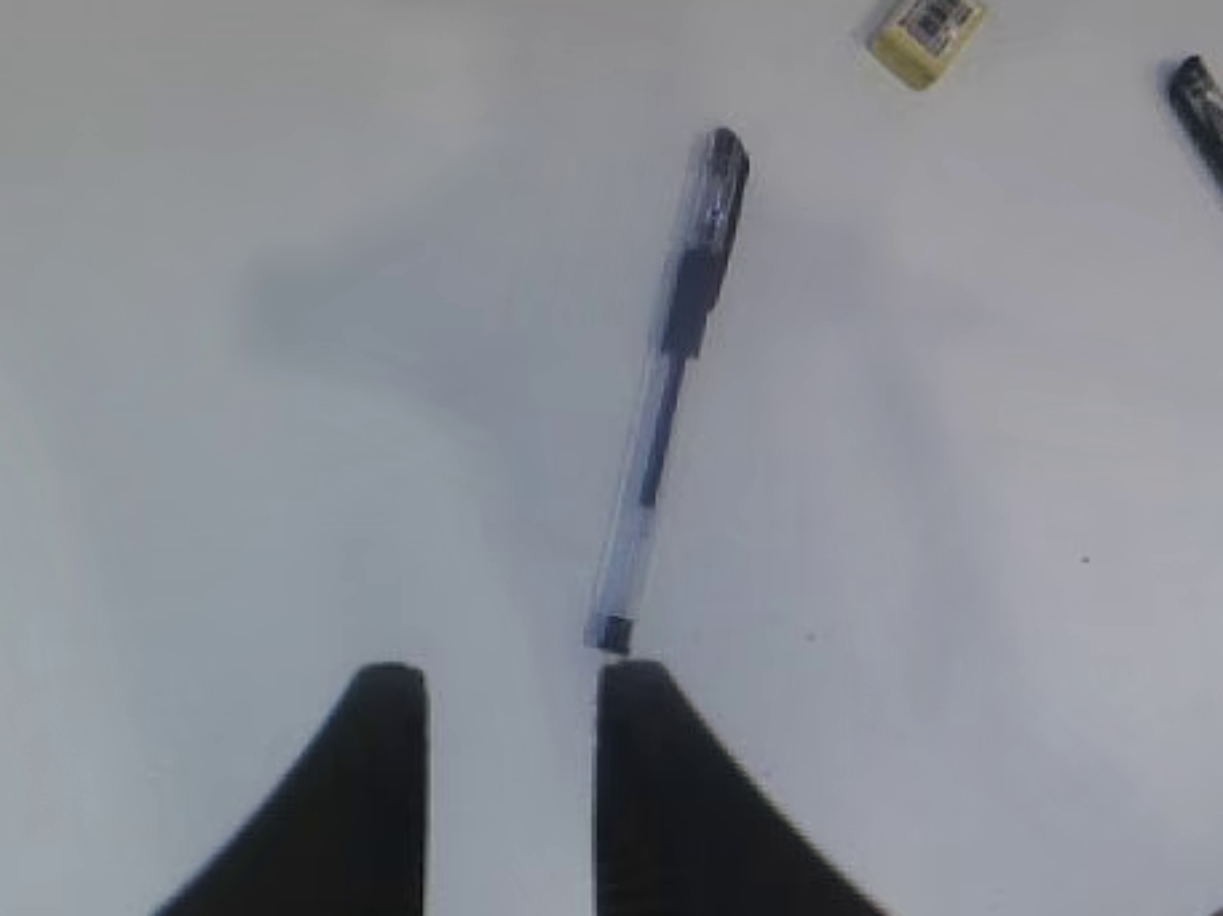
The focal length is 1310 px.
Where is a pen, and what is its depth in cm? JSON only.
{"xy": [670, 416], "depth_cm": 35.2}
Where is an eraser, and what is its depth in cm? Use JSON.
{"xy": [932, 20], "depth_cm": 39.1}
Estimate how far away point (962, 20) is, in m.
0.394
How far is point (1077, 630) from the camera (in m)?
0.376
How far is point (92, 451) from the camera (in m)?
0.311
